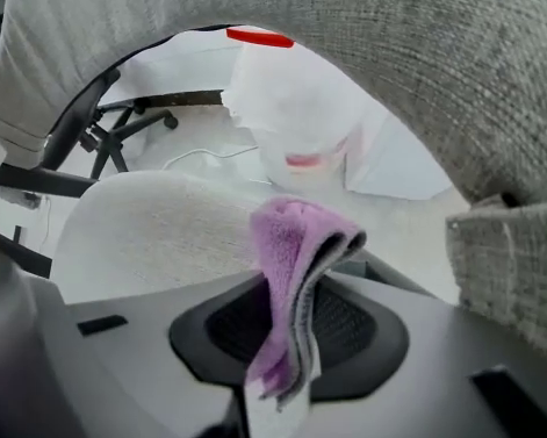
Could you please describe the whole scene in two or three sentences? A folded purple cloth with a grey underside is held up in front of a grey and black gripper. Behind it are a rounded whitish surface, a pale floor and a whitish container with a bit of red at its top. Grey woven fabric curves across the top and right, and a dark wheeled chair base stands at the upper left.
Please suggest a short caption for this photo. Gripper holding a purple cloth
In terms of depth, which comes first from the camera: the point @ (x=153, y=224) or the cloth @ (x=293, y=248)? The cloth is nearer the lens.
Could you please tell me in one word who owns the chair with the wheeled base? Unknown
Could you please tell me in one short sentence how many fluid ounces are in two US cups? Two US cups equal 16 US fluid ounces.
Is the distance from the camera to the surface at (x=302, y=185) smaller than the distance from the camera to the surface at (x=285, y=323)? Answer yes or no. no
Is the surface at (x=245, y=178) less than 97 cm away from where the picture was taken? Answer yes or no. yes
